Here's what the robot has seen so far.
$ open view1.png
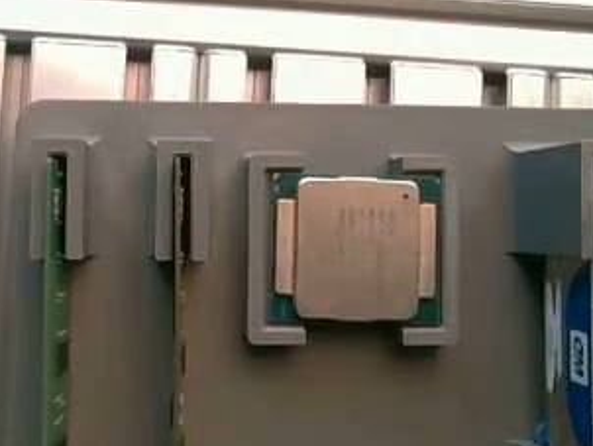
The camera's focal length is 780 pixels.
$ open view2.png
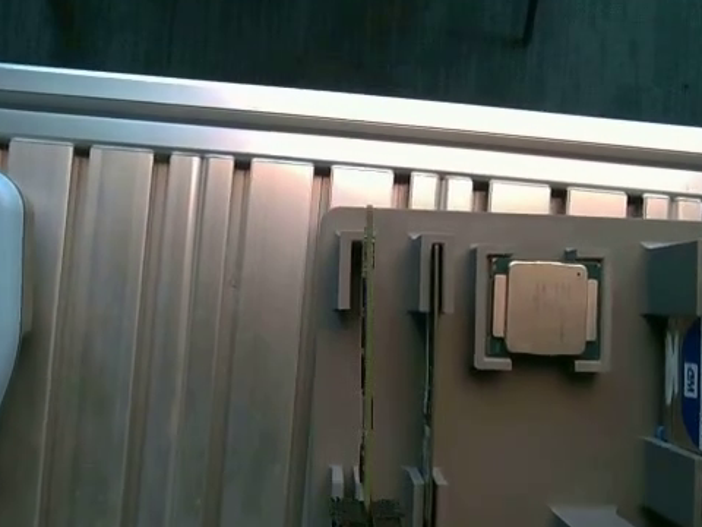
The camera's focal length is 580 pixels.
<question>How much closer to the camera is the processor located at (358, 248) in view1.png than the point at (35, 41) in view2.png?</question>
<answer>88.6 cm</answer>
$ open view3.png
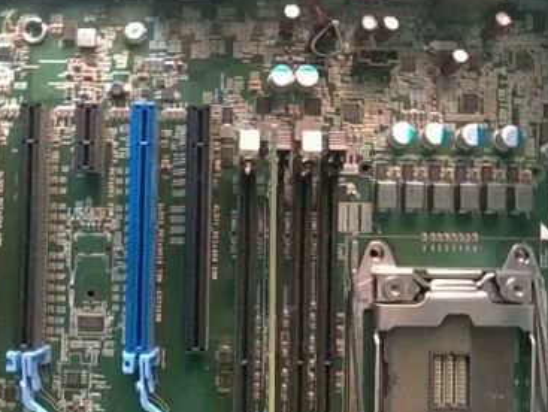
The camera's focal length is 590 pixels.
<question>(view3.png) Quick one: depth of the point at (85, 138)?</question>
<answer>21.1 cm</answer>
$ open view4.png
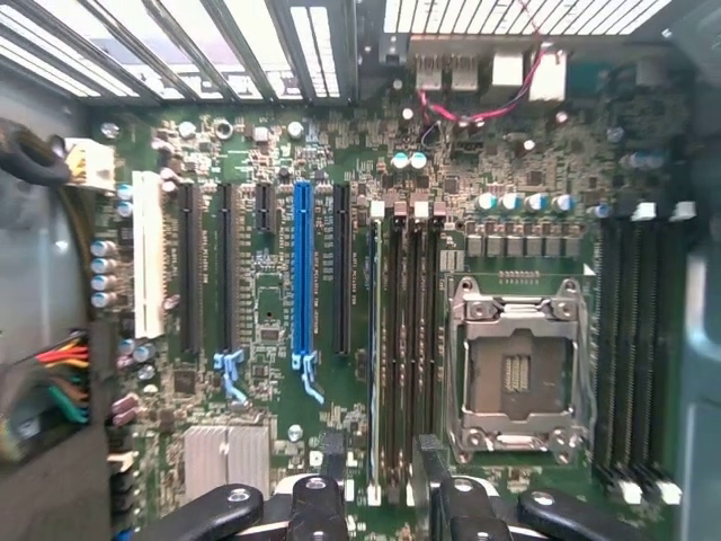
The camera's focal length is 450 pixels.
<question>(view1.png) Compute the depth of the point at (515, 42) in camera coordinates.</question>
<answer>27.5 cm</answer>
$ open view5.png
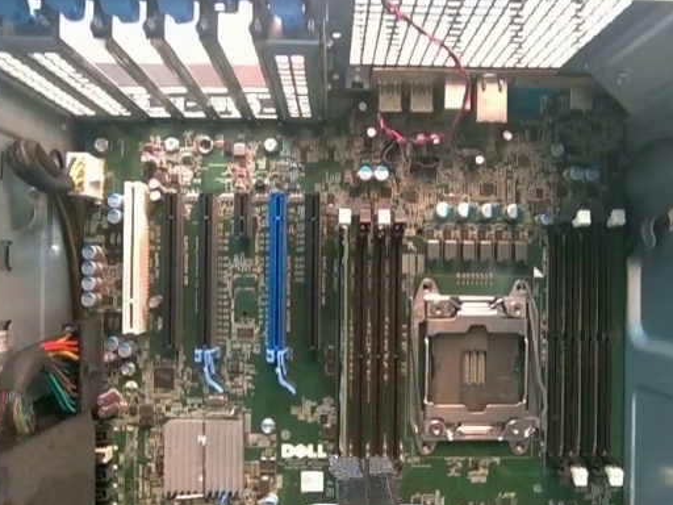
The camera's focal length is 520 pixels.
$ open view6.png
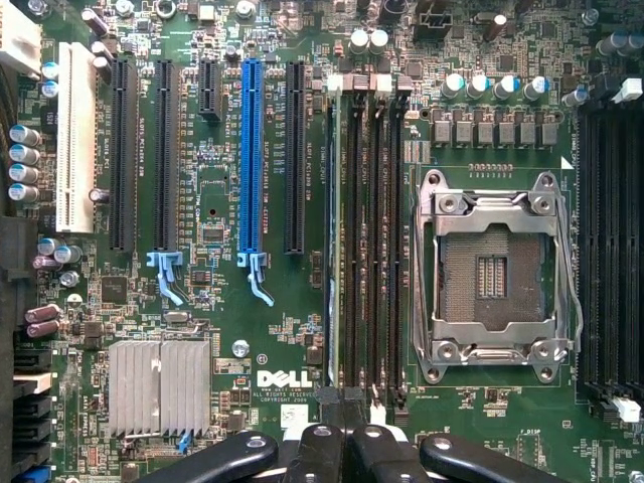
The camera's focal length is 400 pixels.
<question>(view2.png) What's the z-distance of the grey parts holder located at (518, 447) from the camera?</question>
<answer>27.5 cm</answer>
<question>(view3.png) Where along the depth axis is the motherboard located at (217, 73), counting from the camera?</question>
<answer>22.4 cm</answer>
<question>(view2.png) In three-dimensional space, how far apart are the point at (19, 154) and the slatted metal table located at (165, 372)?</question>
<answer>12.9 cm</answer>
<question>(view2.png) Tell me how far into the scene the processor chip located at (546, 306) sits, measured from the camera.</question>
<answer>26.7 cm</answer>
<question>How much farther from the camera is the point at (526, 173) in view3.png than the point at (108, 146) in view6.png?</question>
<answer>3.7 cm</answer>
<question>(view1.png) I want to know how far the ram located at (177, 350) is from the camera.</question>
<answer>22.8 cm</answer>
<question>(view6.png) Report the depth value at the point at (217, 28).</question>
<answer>19.5 cm</answer>
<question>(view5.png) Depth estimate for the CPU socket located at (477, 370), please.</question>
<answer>30.5 cm</answer>
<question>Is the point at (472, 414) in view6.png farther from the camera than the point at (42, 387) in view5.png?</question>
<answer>no</answer>
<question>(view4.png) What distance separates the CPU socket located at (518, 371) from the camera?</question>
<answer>24.3 cm</answer>
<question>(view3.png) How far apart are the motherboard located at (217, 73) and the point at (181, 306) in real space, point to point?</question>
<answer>8.9 cm</answer>
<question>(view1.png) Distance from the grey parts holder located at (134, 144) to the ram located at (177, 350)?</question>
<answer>6.6 cm</answer>
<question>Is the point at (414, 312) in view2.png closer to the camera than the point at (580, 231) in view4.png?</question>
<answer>no</answer>
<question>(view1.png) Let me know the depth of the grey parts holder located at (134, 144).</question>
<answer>24.2 cm</answer>
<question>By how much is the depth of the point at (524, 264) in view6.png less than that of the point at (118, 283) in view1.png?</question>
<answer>4.8 cm</answer>
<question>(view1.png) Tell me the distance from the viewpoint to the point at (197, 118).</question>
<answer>24.6 cm</answer>
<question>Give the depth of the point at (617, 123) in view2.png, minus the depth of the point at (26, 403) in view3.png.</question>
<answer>10.4 cm</answer>
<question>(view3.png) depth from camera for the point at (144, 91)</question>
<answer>22.1 cm</answer>
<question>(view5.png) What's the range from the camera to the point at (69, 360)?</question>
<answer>27.9 cm</answer>
